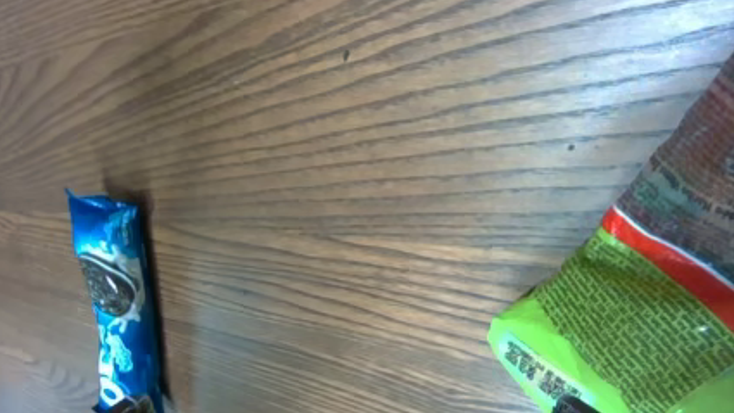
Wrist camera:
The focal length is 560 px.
Input: Is the surface at column 280, row 123 or the surface at column 429, row 208 the nearer one?
[1] the surface at column 429, row 208 [2] the surface at column 280, row 123
Output: [1] the surface at column 429, row 208
Input: Is the surface at column 603, row 101 or the surface at column 272, row 346 the nearer one?
[1] the surface at column 272, row 346 [2] the surface at column 603, row 101
Output: [2] the surface at column 603, row 101
Input: Is the surface at column 116, row 244 or the surface at column 272, row 7 the nearer one?
[1] the surface at column 272, row 7 [2] the surface at column 116, row 244
Output: [1] the surface at column 272, row 7
Input: What's the distance to the surface at column 232, row 393 from the camera position?
[1] 15 in [2] 24 in [3] 40 in [4] 66 in
Output: [1] 15 in
Input: Measure the straight-line distance from the surface at column 280, row 123 to the surface at column 232, row 393.
[1] 5 in [2] 8 in
Output: [2] 8 in
Input: Report the point-to-point distance between the surface at column 603, row 101 and the surface at column 429, row 208.
[1] 1 in [2] 3 in [3] 2 in
Output: [2] 3 in
